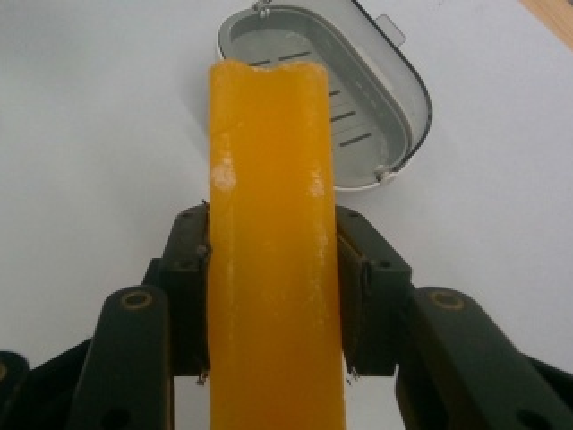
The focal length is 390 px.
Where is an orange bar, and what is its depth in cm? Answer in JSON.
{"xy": [276, 260], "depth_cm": 8.5}
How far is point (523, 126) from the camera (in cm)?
25.5
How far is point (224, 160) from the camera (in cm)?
9.0
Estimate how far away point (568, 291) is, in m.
0.221
